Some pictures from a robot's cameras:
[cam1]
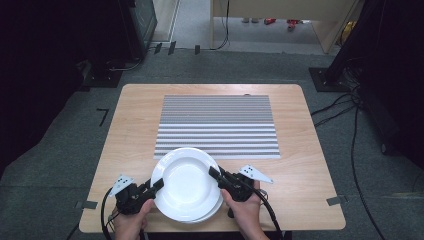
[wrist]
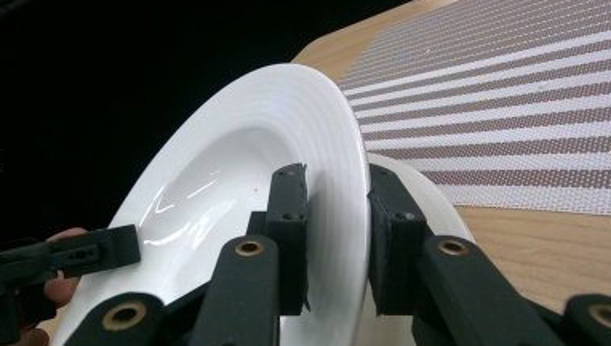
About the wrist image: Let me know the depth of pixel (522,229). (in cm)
15.7 centimetres
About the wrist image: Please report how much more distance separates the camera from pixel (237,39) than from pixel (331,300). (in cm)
108.0 centimetres
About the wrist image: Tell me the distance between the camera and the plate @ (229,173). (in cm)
20.3 centimetres
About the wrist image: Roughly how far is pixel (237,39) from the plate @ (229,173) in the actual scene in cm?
107.2 centimetres
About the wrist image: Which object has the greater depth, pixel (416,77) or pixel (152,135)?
Pixel (152,135)
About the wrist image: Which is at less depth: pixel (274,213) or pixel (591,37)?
Pixel (274,213)
